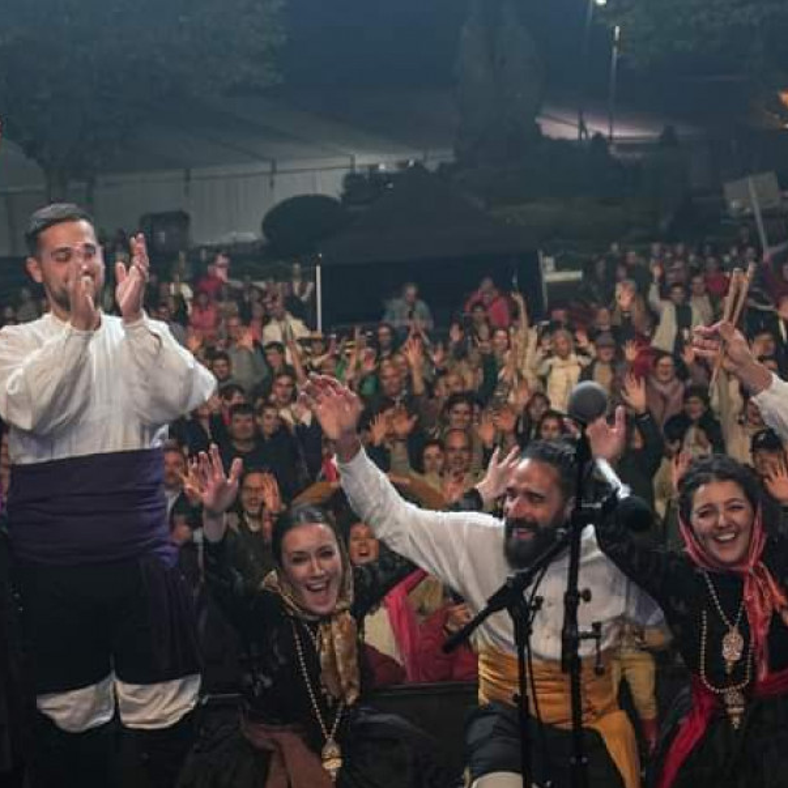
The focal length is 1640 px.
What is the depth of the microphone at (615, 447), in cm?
308.8
